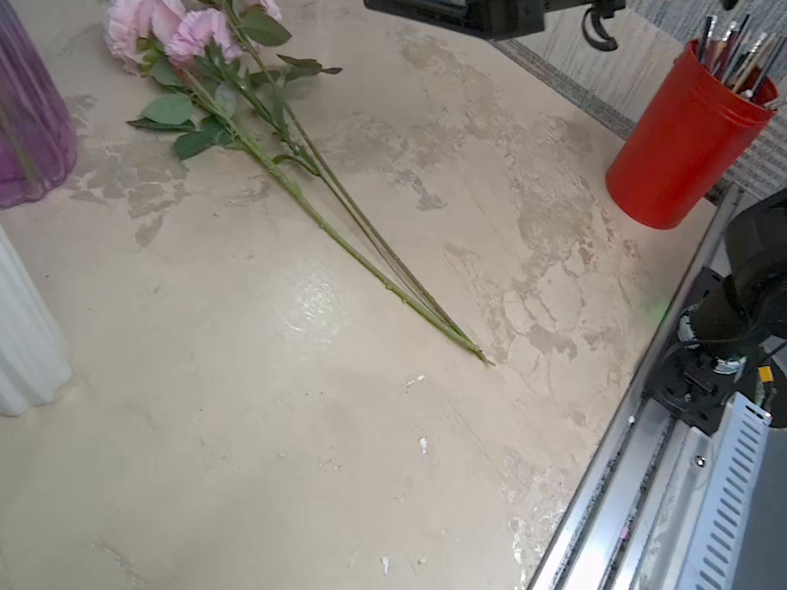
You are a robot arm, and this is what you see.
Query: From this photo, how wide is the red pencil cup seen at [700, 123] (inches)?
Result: Approx. 4.0 inches.
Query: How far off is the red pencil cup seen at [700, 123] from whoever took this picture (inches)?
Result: Approx. 19.5 inches.
